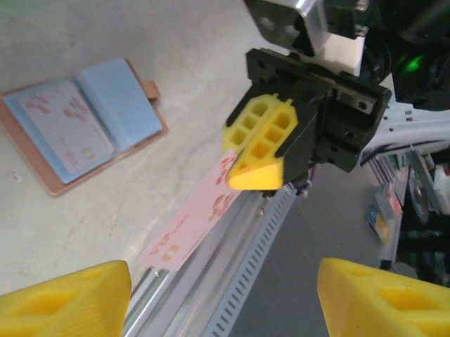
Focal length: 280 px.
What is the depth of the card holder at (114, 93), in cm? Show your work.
Real size ≈ 15.5 cm
Edge pixels: (20, 151), (144, 80)
Apparent size = sqrt((144 - 20)^2 + (151 - 80)^2) = 143 px
Distance from the camera = focal length * real size / apparent size = 280 * 15.5 / 143 = 30.3 cm
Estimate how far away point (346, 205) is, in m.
0.657
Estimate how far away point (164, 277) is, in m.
0.329
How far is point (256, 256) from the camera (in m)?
0.436
